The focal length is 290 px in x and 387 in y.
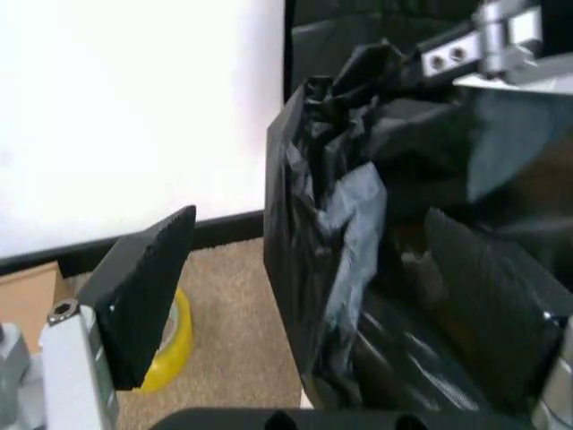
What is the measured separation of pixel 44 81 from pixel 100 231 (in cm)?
17.4

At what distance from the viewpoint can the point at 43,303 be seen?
399 millimetres

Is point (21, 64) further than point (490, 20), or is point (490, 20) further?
point (21, 64)

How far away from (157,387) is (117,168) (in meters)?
0.24

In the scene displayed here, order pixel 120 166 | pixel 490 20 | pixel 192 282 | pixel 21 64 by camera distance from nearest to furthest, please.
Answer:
pixel 490 20 → pixel 21 64 → pixel 120 166 → pixel 192 282

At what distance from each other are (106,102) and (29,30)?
8.3 cm

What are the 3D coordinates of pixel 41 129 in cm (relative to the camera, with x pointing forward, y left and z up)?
(35.0, 29.9, 8.1)

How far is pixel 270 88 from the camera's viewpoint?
0.41 metres

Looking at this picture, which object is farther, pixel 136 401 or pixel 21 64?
pixel 136 401

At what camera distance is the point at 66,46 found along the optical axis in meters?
0.32

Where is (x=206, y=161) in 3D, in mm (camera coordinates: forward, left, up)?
(436, 119, 63)

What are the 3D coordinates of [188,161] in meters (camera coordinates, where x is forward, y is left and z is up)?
(0.428, 0.144, 0.062)

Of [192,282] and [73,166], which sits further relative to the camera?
[192,282]

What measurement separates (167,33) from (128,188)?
7.00 inches

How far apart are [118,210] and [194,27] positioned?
233 millimetres

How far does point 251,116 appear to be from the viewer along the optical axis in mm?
422

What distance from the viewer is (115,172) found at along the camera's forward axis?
15.84 inches

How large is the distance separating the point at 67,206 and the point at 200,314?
23.0 centimetres

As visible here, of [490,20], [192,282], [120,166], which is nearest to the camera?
[490,20]

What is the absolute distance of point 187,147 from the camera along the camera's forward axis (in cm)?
41.6

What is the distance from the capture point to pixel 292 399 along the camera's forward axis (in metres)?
0.43

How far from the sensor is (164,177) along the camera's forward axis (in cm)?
42.8

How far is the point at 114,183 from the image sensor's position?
0.41m
